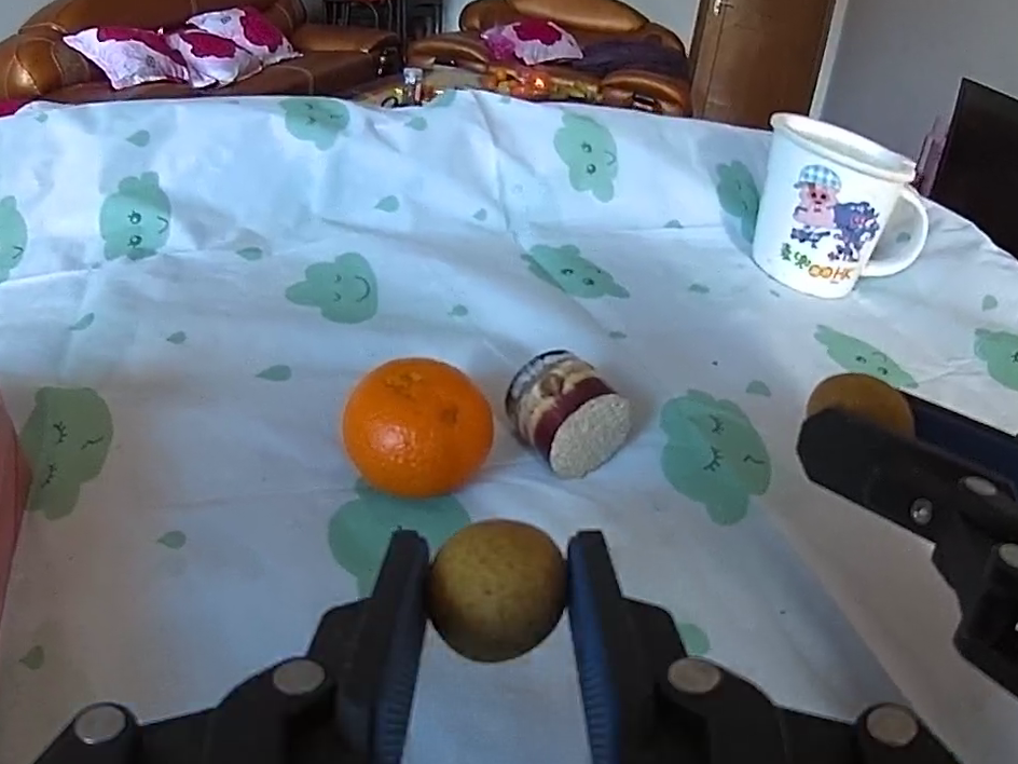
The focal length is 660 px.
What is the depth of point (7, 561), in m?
0.152
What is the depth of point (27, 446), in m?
0.193
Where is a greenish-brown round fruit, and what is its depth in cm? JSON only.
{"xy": [494, 589], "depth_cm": 10.5}
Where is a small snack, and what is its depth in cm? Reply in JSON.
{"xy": [560, 404], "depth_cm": 21.0}
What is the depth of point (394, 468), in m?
0.192
